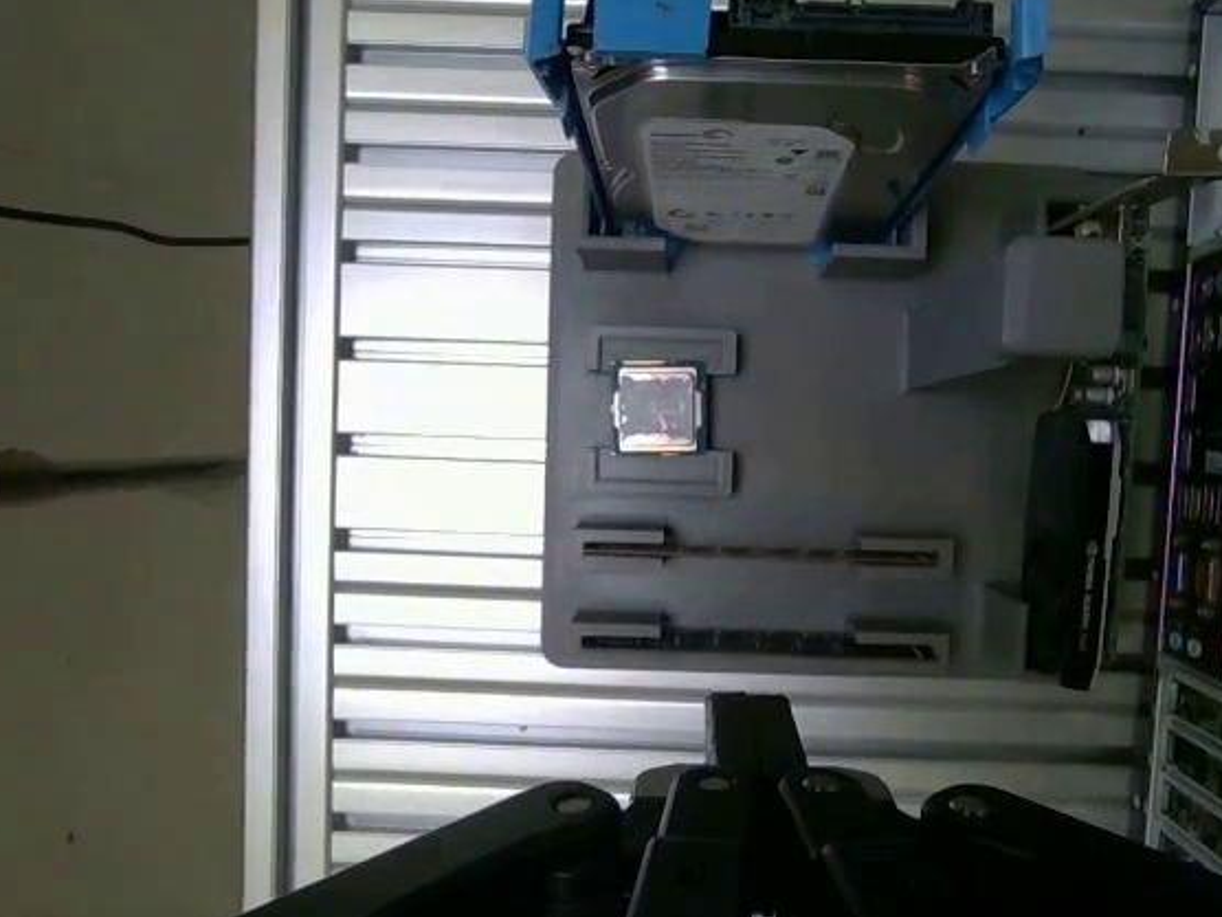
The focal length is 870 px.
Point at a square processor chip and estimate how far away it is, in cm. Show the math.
Pixel: (658, 410)
Edges: (612, 409), (704, 409)
Size in pixels = 704 - 612 = 92 px
Actual size ≈ 3.5 cm
Depth = focal length * actual size / size in pixels = 870 * 3.5 / 92 = 33.1 cm
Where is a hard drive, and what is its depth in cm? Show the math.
Pixel: (785, 133)
Edges: (554, 99), (991, 120)
Size in pixels = sqrt((991 - 554)^2 + (120 - 99)^2) = 438 px
Actual size ≈ 11.0 cm
Depth = focal length * actual size / size in pixels = 870 * 11.0 / 438 = 21.8 cm
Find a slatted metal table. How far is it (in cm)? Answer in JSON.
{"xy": [425, 236], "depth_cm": 35.2}
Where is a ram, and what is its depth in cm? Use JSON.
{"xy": [763, 641], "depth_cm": 34.9}
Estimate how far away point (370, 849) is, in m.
0.365
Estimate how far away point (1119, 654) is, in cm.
35.9
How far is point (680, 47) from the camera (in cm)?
19.2
